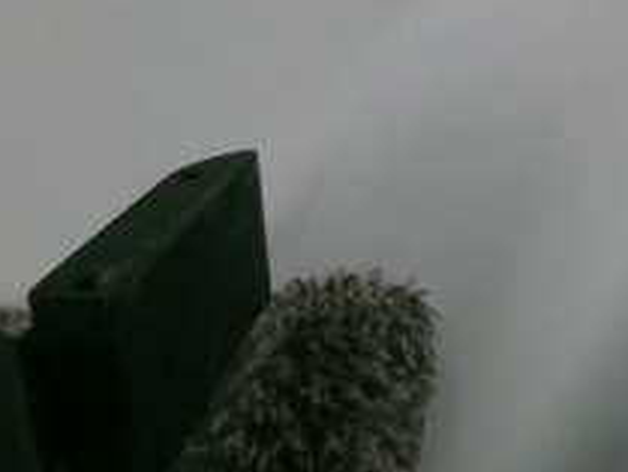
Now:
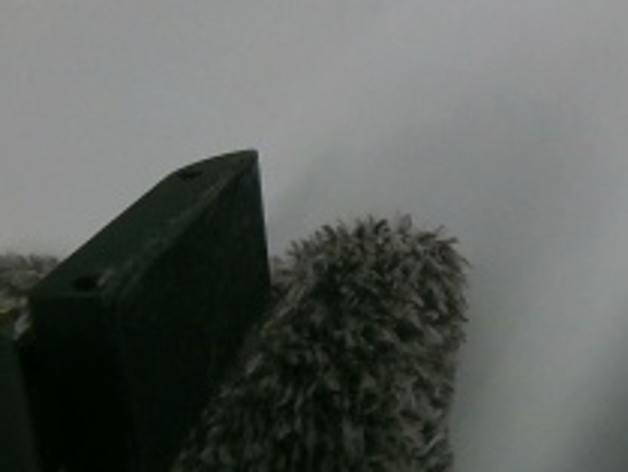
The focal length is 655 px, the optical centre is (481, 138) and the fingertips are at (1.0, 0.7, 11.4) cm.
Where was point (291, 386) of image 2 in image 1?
[256, 445]
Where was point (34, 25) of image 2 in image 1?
[11, 67]
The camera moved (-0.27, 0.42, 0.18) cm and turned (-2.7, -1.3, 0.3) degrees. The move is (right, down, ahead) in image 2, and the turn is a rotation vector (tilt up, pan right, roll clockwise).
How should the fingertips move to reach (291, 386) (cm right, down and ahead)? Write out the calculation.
In image 1: (256, 445)
Lens distortion: small, but there's too little parallax to triangulate reliably
Depth by eye ≈ 8.9 cm
Right of the camera = (x - centre x) × depth / focal length = (291 - 481) × 8.9 / 655 = -2.6 cm
Down from the camera = (y - centre y) × depth / focal length = (386 - 138) × 8.9 / 655 = 3.4 cm
From the fingertips = (right, down, depth) - fingertips = (-2.6, 3.4, 8.9) - (1.0, 0.7, 11.4) = (-3.6, 2.7, -2.5) cm
If I closed now, would that point be between the fingertips? no
